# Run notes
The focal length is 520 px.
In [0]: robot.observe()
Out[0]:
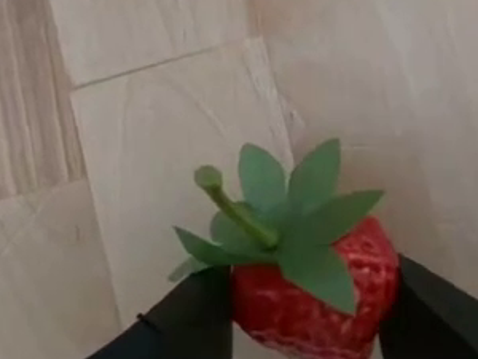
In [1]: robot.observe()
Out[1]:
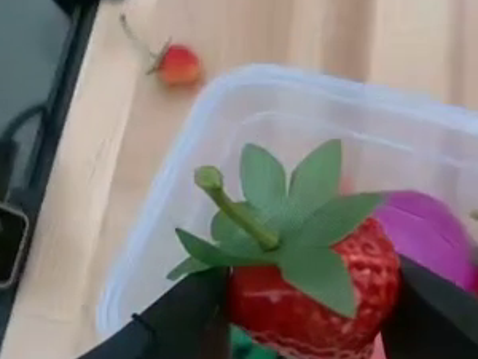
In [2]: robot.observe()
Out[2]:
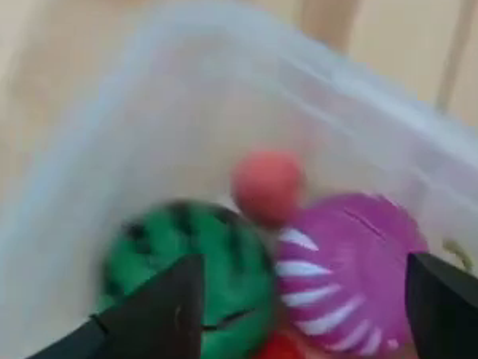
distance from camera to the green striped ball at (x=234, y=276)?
149 millimeters.
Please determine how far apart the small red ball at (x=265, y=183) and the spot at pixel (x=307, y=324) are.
51 millimeters.
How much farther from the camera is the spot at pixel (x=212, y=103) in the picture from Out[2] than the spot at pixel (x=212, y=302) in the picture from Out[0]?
133 millimeters.
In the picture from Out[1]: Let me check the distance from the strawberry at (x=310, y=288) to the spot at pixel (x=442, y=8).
231 millimeters.
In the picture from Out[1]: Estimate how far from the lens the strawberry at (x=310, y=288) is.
87 millimeters.
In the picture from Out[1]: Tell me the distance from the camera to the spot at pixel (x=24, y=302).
283 millimeters.
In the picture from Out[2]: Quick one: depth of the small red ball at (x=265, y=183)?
180 millimeters.
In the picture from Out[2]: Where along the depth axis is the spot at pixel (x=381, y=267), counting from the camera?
150 millimeters.
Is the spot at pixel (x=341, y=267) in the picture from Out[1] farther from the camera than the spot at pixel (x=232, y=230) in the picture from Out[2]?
No.
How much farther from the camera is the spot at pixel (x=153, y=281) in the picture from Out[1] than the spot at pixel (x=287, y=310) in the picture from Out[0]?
97 millimeters.
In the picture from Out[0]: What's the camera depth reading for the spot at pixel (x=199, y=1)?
114 millimeters.
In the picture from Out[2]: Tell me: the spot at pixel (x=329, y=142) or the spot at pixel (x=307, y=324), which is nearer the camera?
The spot at pixel (x=307, y=324).
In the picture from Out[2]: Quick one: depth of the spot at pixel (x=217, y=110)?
212 millimeters.
